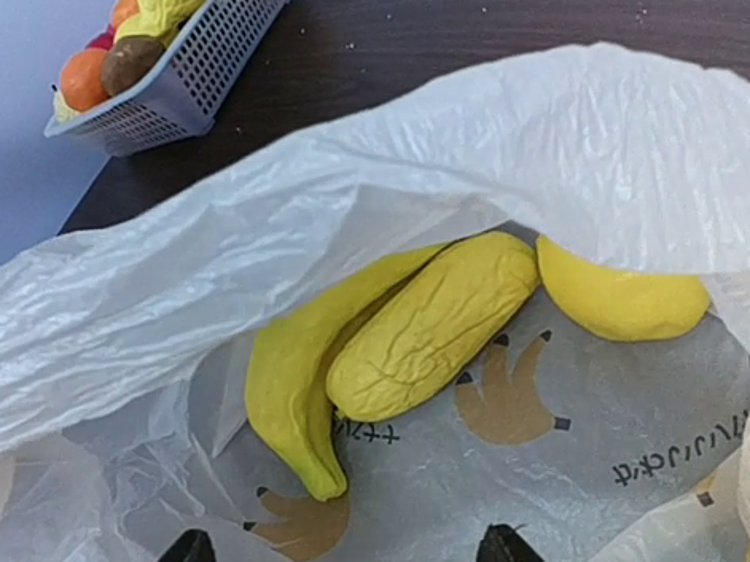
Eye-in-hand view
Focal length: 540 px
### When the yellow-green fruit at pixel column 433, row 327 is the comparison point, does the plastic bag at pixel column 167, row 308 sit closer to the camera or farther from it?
closer

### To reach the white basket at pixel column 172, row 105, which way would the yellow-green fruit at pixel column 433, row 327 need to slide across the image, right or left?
left

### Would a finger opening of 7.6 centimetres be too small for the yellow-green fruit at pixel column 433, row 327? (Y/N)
N.

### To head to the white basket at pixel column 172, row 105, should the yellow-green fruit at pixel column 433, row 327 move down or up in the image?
up

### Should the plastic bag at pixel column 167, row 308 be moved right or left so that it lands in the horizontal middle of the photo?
right

